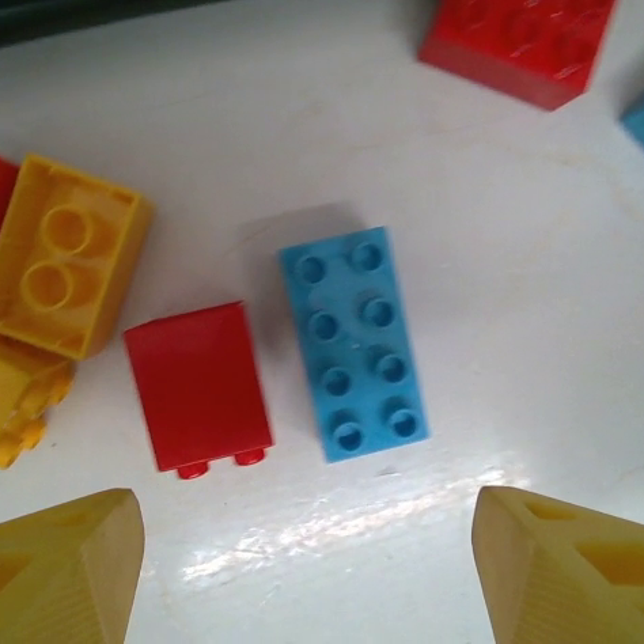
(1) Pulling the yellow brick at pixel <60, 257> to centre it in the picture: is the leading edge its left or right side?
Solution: right
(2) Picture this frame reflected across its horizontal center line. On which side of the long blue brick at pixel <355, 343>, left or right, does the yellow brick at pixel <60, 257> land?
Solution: left
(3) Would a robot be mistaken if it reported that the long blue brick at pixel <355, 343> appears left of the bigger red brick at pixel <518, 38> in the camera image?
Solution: no
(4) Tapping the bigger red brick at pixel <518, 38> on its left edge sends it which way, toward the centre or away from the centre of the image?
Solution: away from the centre
